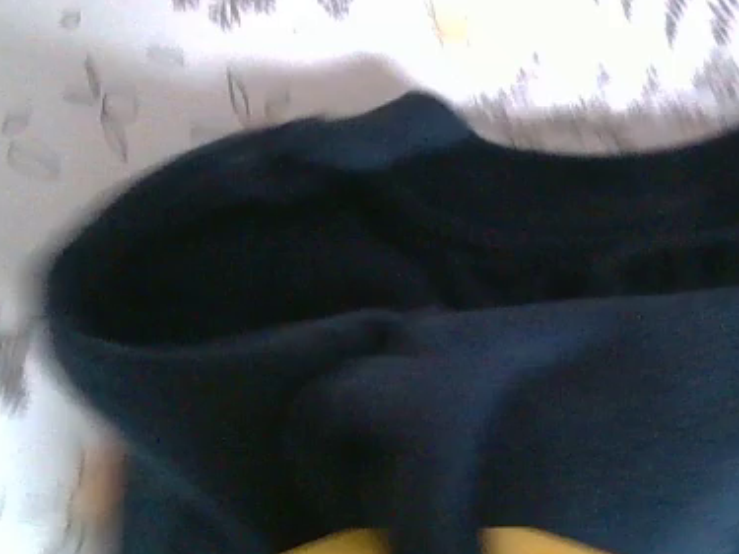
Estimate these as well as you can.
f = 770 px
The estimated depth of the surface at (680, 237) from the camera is 21.2 cm.
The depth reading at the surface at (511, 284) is 19.1 cm.
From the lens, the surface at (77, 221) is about 16.1 cm away.
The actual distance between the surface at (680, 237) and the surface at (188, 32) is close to 14.1 cm.
